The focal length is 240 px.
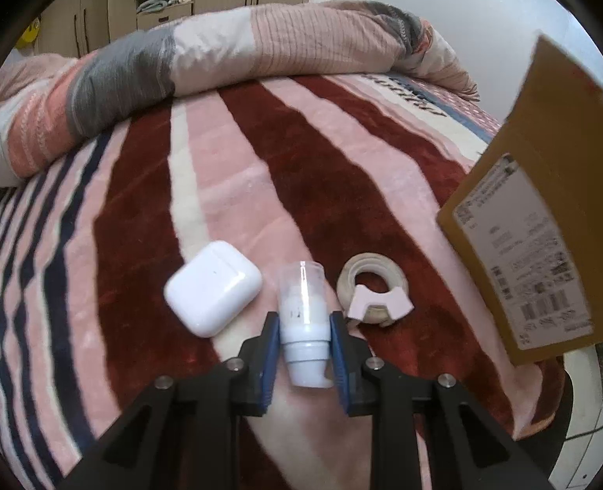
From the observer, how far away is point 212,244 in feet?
0.442

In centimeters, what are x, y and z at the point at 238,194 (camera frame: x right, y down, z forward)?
(-4.7, -3.8, 17.1)

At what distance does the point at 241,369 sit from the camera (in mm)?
73

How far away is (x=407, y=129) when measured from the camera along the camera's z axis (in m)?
0.269

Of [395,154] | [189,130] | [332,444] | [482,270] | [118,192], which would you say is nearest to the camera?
[332,444]

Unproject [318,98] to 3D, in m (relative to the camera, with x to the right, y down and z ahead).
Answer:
(0.024, -0.216, 0.304)

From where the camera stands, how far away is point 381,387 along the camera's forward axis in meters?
0.063

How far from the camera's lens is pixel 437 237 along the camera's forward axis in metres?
0.172

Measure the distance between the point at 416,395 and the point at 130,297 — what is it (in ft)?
0.525

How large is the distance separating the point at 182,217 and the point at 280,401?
136 mm

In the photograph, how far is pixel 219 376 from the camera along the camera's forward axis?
6.8 centimetres

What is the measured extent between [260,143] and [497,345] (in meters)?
0.269

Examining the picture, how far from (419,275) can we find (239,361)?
12.9 centimetres

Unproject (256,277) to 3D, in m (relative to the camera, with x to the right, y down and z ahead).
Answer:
(-0.025, 0.018, 0.129)

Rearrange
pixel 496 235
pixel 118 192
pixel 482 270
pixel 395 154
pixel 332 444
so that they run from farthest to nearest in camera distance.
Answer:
pixel 395 154 > pixel 118 192 > pixel 482 270 > pixel 496 235 > pixel 332 444

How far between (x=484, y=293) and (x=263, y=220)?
17.9 cm

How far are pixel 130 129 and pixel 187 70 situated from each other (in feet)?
0.401

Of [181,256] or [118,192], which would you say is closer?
[181,256]

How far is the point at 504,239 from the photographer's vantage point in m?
0.118

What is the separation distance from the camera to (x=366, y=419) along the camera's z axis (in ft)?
0.330

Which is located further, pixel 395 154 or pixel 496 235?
pixel 395 154

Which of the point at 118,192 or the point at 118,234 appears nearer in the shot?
the point at 118,234

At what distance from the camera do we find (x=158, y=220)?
15.4cm
